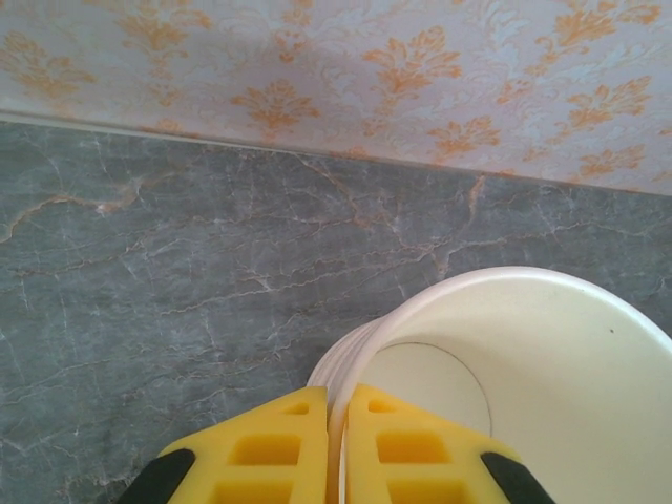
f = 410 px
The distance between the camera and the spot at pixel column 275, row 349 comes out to 0.273 m.
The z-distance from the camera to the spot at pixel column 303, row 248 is 0.296 m.
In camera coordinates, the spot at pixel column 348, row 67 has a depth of 0.241 m.
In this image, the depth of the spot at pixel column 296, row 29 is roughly 0.214 m.
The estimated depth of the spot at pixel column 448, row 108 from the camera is 0.279 m.
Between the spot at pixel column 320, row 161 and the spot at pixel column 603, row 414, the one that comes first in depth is the spot at pixel column 603, row 414.
